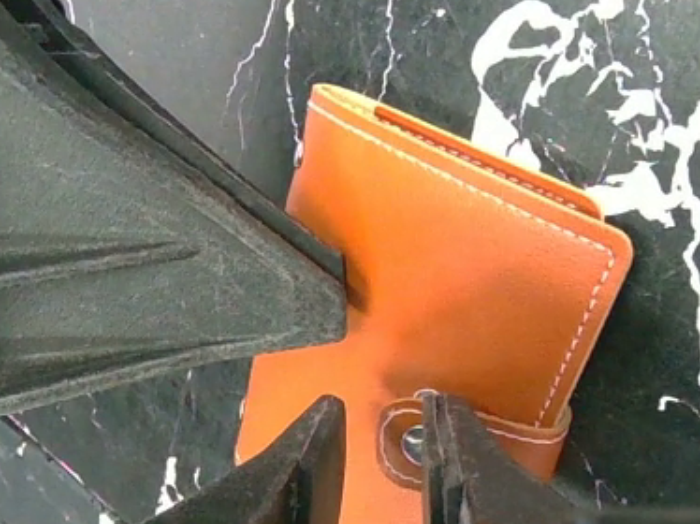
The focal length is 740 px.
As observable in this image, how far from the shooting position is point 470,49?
15.6 centimetres

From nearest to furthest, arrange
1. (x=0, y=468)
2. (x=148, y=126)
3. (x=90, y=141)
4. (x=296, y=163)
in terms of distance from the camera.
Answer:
(x=90, y=141)
(x=148, y=126)
(x=296, y=163)
(x=0, y=468)

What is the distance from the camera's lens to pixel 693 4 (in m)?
0.129

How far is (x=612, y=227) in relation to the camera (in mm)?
131

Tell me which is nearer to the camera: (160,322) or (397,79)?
(160,322)

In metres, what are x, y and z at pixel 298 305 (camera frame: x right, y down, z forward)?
(-0.010, 0.009, 0.149)

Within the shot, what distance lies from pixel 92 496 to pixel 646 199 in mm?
240

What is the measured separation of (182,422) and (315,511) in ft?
0.485

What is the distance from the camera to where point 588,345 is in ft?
0.445

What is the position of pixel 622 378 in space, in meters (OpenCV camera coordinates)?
(0.057, 0.025, 0.149)

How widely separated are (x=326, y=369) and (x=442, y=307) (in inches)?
1.47

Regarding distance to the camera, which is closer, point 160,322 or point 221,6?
point 160,322

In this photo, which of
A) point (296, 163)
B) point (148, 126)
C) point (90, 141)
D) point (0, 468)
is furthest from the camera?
point (0, 468)

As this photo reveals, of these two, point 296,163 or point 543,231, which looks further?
point 296,163

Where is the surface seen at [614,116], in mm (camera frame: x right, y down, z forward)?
(51, -28, 140)

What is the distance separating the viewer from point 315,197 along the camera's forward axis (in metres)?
0.168

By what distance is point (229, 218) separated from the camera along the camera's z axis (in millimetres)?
139

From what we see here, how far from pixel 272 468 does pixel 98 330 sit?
6.1cm

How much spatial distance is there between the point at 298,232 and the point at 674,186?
0.251 ft

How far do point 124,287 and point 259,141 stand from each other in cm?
6.7

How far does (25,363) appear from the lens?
141mm

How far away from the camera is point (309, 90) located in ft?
0.599

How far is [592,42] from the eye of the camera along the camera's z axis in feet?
0.461
